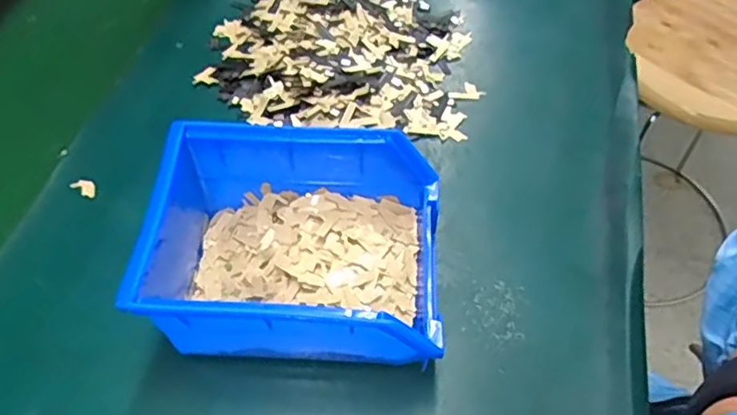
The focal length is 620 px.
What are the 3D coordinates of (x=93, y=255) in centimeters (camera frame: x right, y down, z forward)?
(-15.8, 2.7, 35.6)

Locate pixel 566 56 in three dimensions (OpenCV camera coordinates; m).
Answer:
(0.153, -0.117, 0.478)

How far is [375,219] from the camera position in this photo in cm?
34.1

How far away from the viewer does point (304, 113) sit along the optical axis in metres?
0.417

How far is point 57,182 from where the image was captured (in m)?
0.385

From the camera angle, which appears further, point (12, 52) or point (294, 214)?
point (12, 52)

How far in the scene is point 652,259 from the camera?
46.38 inches

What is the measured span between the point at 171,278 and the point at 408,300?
0.410 ft

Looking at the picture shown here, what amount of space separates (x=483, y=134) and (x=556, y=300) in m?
0.130

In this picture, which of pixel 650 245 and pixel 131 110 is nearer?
pixel 131 110

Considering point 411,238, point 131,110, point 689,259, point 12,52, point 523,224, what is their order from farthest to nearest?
point 689,259, point 12,52, point 131,110, point 523,224, point 411,238

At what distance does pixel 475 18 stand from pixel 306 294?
0.935 feet

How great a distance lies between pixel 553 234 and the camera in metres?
0.371

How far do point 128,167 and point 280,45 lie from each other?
14.3 centimetres

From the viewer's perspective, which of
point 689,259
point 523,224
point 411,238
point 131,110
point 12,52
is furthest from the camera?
point 689,259

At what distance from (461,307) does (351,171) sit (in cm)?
9.5

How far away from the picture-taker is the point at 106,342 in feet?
1.056

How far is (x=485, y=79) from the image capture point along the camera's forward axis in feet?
1.464

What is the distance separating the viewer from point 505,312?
33.6 centimetres

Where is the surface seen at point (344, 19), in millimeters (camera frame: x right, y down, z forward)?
(-18, -143, 472)

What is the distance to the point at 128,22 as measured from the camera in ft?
1.616

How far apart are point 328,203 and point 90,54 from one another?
254 mm

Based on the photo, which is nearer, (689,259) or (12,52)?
(12,52)
